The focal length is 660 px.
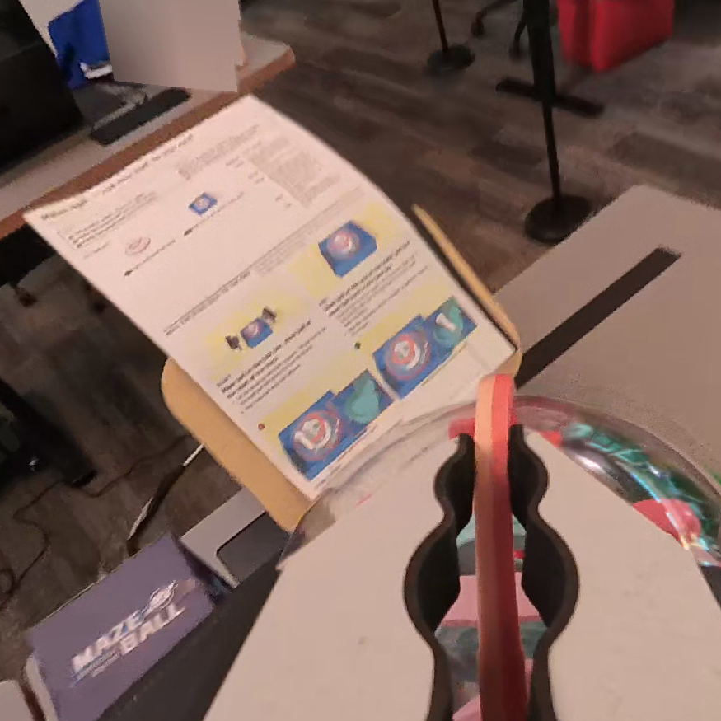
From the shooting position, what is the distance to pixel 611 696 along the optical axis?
0.06 metres

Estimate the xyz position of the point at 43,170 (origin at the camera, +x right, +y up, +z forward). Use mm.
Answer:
(-709, 401, 1879)

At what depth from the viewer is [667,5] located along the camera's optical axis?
2.96m

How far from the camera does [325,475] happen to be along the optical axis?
2.237 ft

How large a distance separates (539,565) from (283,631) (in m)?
0.04

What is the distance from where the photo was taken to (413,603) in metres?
0.09

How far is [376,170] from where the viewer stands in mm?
3038

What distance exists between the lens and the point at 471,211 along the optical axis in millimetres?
2599

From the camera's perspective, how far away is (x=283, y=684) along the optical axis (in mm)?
74

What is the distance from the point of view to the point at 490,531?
0.419 ft

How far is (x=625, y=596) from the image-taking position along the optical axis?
0.08 meters

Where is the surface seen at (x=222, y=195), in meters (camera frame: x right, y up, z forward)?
(-0.131, 0.155, 0.786)

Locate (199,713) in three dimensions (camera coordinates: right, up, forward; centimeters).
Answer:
(-1.8, -3.9, 7.1)
